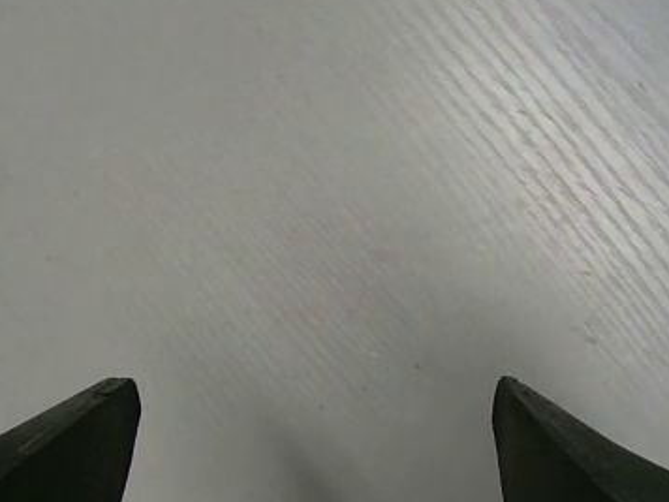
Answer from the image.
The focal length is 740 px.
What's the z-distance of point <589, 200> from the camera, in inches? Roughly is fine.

It's roughly 9 in from the lens.

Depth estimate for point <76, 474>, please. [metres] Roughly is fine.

Somewhere near 0.12 m.

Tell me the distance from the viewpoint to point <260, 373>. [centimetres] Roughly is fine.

27 cm, roughly.

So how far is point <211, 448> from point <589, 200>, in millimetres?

Approximately 161 mm.

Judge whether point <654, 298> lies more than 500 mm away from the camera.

No.

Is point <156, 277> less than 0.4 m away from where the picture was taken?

Yes.

